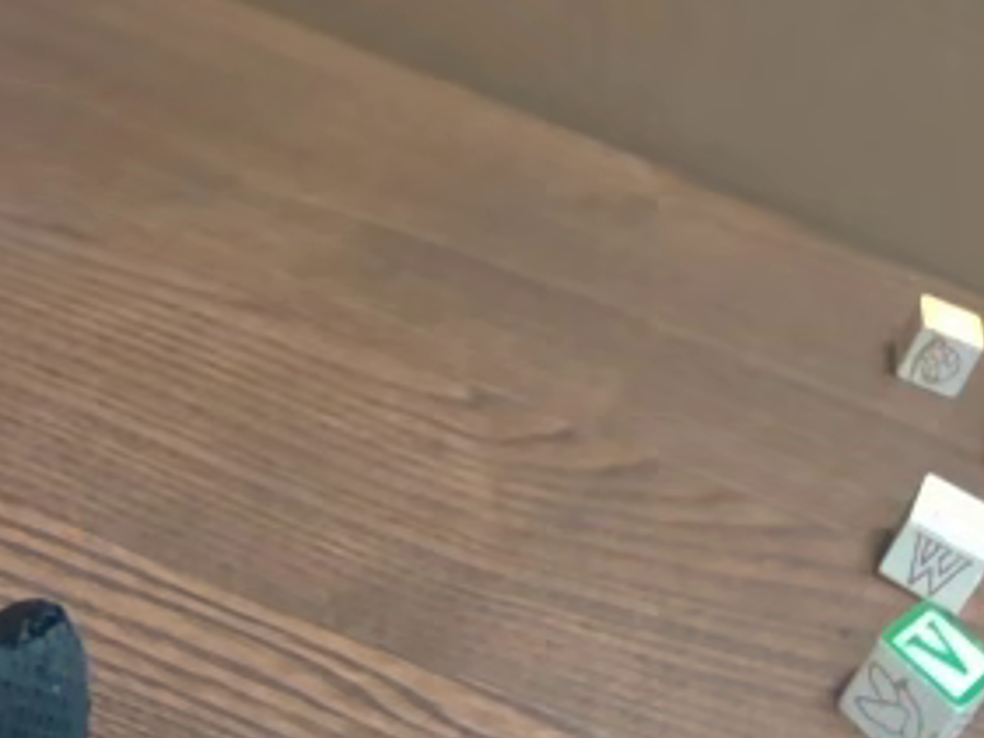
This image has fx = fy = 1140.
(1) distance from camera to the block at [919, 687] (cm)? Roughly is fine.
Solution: around 31cm
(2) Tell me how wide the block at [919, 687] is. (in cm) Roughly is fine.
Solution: around 4cm
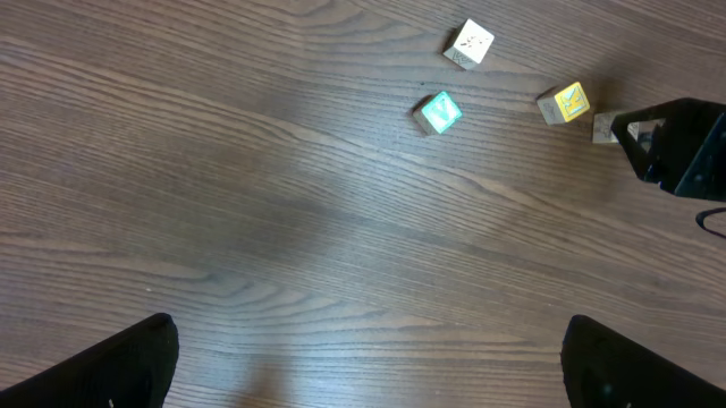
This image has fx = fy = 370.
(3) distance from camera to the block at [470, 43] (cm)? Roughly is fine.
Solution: around 34cm
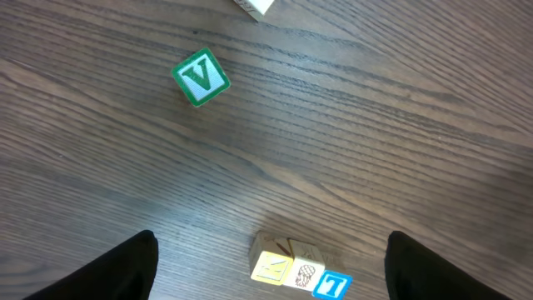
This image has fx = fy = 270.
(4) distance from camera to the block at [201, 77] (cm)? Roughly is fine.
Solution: around 18cm
